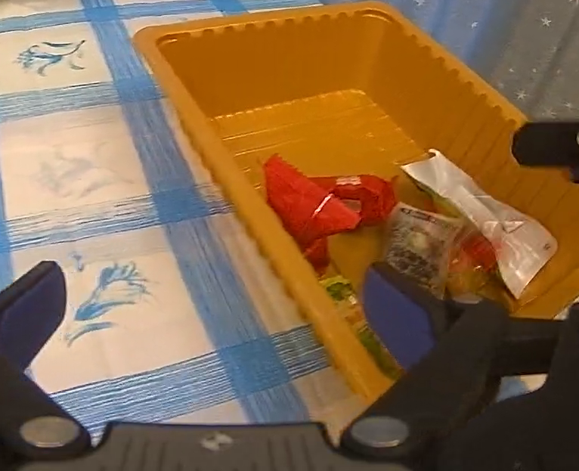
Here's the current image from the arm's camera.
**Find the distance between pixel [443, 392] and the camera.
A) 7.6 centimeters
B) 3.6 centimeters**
A) 7.6 centimeters

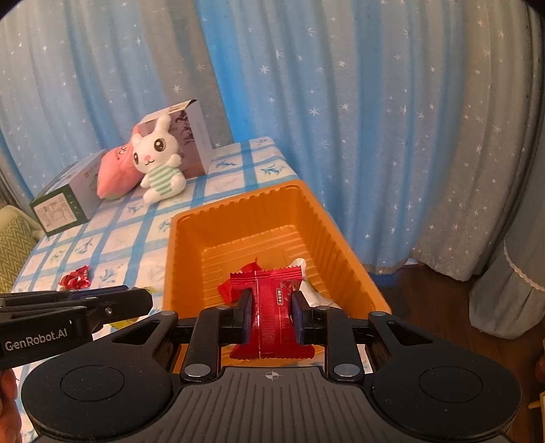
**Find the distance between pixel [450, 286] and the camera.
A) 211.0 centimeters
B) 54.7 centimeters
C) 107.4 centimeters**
C) 107.4 centimeters

